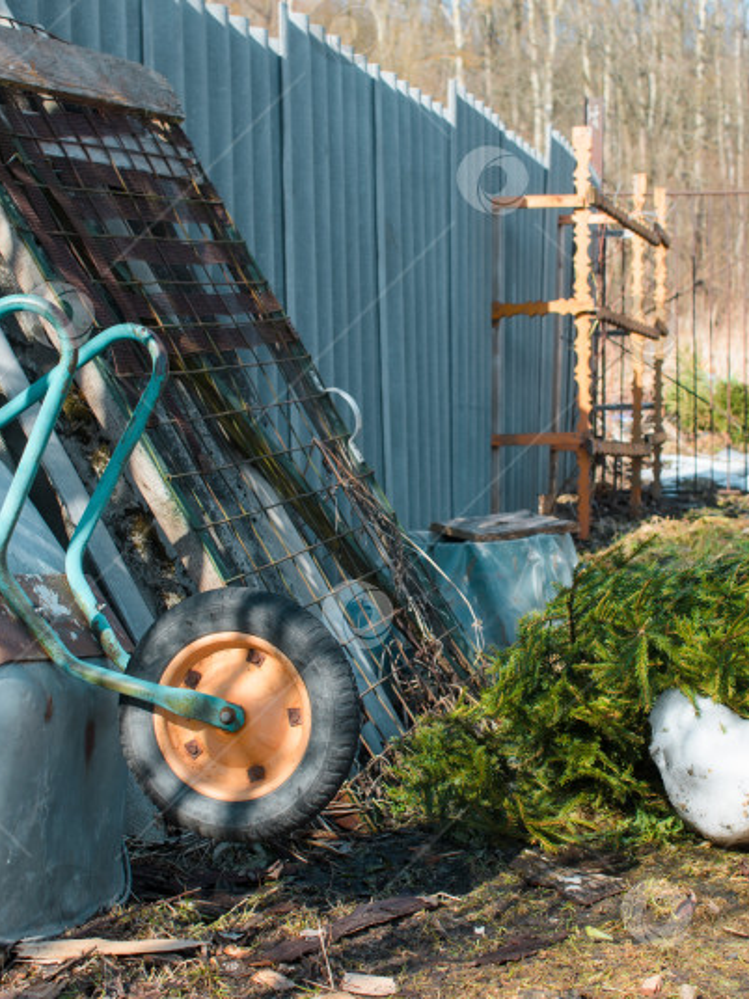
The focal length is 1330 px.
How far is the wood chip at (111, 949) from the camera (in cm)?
257.2
